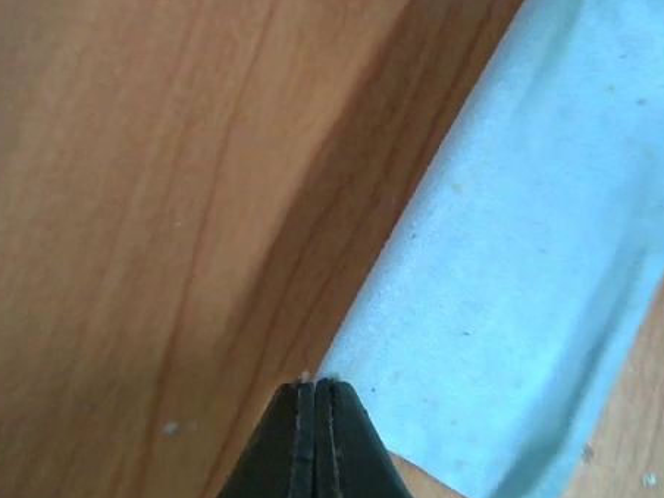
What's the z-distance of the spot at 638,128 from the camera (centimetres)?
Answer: 12.8 centimetres
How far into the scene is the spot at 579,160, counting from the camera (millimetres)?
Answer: 124 millimetres
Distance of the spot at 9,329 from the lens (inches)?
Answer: 4.4 inches
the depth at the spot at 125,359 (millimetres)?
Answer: 116 millimetres
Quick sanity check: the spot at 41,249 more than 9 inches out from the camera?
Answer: No
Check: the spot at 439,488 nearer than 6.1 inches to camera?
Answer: Yes
